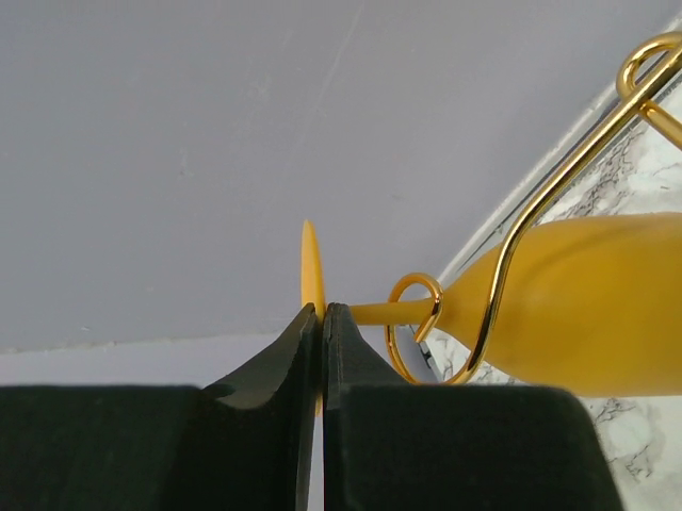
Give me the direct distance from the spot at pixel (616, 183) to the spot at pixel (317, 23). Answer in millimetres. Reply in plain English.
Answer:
Straight-line distance, the spot at pixel (616, 183) to the spot at pixel (317, 23): 269 millimetres.
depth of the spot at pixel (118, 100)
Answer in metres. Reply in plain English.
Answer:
In this image, the depth of the spot at pixel (118, 100) is roughly 0.240 metres.
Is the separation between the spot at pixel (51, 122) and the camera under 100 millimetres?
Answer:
Nope
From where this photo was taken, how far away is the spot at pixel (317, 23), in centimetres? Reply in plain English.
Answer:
The estimated depth of the spot at pixel (317, 23) from the camera is 24.2 centimetres.
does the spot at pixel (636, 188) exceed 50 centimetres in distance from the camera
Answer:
Nope
